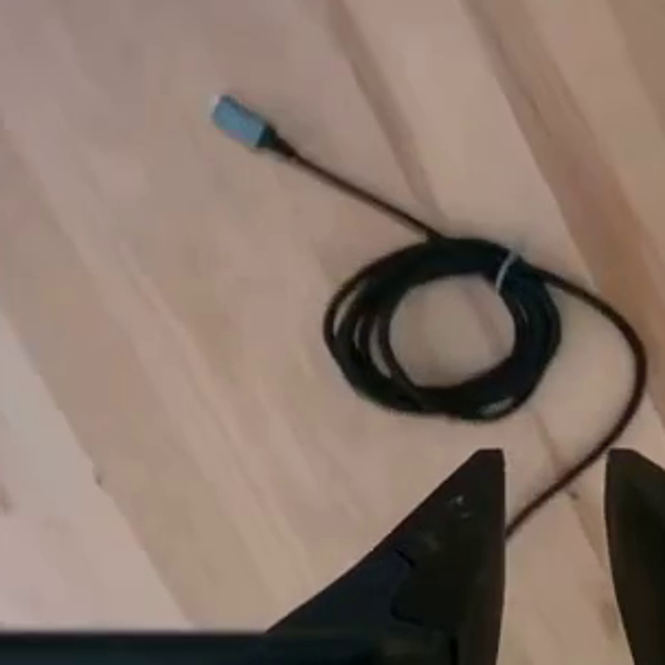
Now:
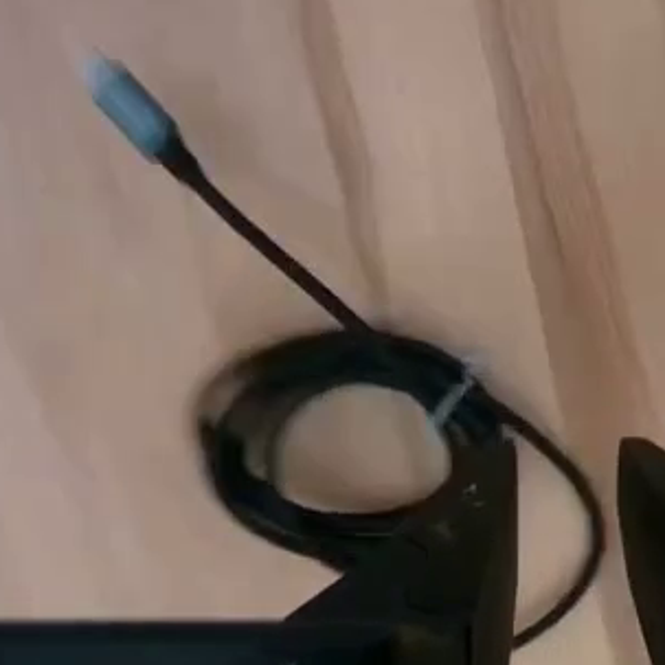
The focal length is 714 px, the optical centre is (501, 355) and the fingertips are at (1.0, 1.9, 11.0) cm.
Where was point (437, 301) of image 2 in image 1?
[479, 207]
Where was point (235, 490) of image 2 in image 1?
[361, 379]
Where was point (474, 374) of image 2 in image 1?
[516, 252]
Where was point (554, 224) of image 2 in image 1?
[552, 137]
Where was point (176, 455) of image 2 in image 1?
[306, 358]
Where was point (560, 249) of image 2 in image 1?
[561, 153]
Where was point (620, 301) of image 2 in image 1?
[611, 176]
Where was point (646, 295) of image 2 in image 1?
[630, 167]
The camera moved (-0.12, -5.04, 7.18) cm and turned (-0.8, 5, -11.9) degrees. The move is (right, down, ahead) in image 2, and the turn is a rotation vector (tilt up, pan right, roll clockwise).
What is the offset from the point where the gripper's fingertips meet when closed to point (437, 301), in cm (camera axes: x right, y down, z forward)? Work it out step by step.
Match in image 1: (479, 207)
Lens distortion: small
Corrected for the turn = (479, 207) rotated by (0.8, -5, 11.9) degrees = (449, 188)
Shift in y = 188 - 301 = -113 px
Pixels from centre = 188 - 355 = -167 px
Depth = (focal length * move down - pixels from centre * move ahead) / shift = (714 * (-5.04) - (-167) * 7.18) / (-113) = (-3598.56 - (-1199.06)) / (-113) = -2399.5 / (-113) = 21.2 cm
Right of the camera = (x - centre x) * depth / focal length = (437 - 501) * 21.2 / 714 = -1.9 cm
Down from the camera = (y - centre y) * depth / focal length = (301 - 355) * 21.2 / 714 = -1.6 cm
From the fingertips = (right, down, depth) - fingertips = (-1.9, -1.6, 21.2) - (1.0, 1.9, 11.0) = (-2.9, -3.5, 10.2) cm
Between the fingers? no
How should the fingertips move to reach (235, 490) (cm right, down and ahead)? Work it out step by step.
Match in image 1: (361, 379)
Lens distortion: small
Corrected for the turn = (361, 379) rotated by (0.8, -5, 11.9) degrees = (294, 333)
Shift in y = 333 - 490 = -157 px
Pixels from centre = 333 - 355 = -22 px
Depth = (focal length * move down - pixels from centre * move ahead) / shift = (714 * (-5.04) - (-22) * 7.18) / (-157) = (-3598.56 - (-157.96)) / (-157) = -3440.6 / (-157) = 21.9 cm
Right of the camera = (x - centre x) * depth / focal length = (235 - 501) * 21.9 / 714 = -8.2 cm
Down from the camera = (y - centre y) * depth / focal length = (490 - 355) * 21.9 / 714 = 4.1 cm
From the fingertips = (right, down, depth) - fingertips = (-8.2, 4.1, 21.9) - (1.0, 1.9, 11.0) = (-9.2, 2.2, 10.9) cm
Between the fingers? no
